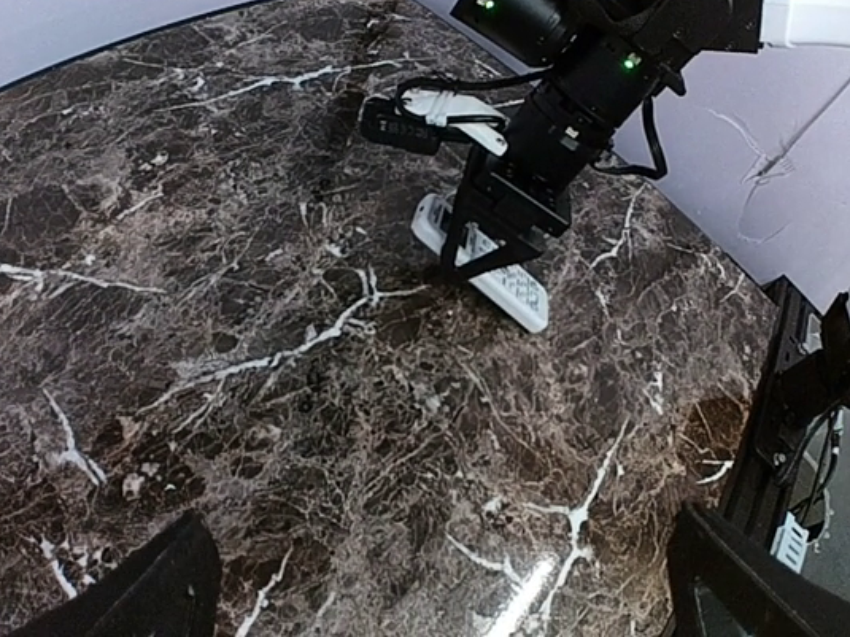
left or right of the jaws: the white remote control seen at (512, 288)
Right
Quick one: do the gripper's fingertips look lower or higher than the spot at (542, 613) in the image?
Higher
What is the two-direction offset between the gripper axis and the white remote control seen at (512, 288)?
2.2 inches right, 4.0 inches down
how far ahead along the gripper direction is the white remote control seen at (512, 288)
12.1 inches
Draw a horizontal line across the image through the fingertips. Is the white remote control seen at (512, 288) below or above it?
Above
